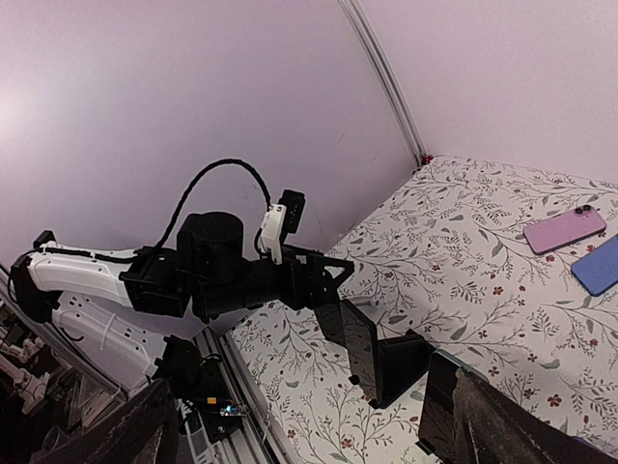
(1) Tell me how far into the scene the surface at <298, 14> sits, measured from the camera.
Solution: I'd estimate 64.7 centimetres.
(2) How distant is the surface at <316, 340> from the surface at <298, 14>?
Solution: The distance is about 69.9 centimetres.
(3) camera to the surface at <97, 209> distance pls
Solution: 56.6 centimetres, roughly.
